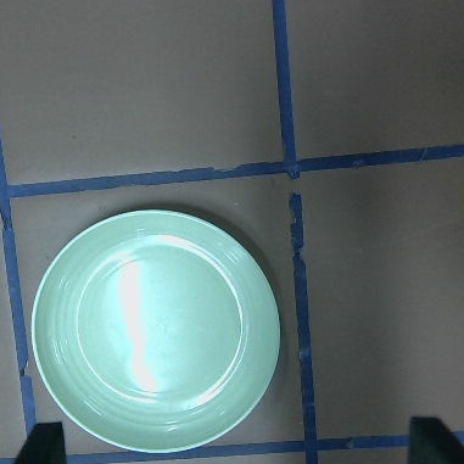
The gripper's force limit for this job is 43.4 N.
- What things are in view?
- A light green plate, blue tape lines, a grey surface and two dark gripper tips are in view.
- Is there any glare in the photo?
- Yes, a bright reflection
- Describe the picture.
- A pale green plate sits on a grey surface marked into a grid with blue tape, with dark gripper tips at the lower corners.
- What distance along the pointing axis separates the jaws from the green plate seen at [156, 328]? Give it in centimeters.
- 31.9 cm
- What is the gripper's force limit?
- The gripper's force limit is 43.4 N.
